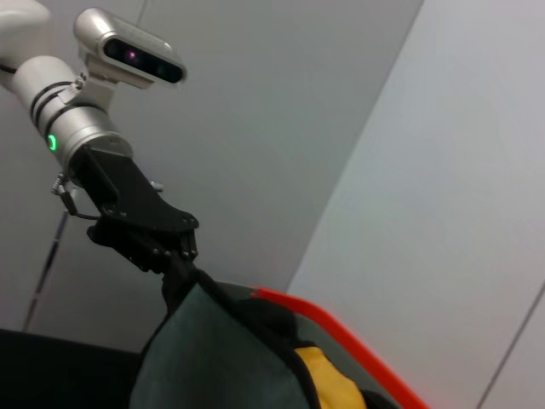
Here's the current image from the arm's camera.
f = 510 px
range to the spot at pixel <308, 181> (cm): 90
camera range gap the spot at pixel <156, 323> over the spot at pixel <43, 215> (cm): 13
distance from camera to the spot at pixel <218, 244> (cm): 86
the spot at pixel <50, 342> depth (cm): 76
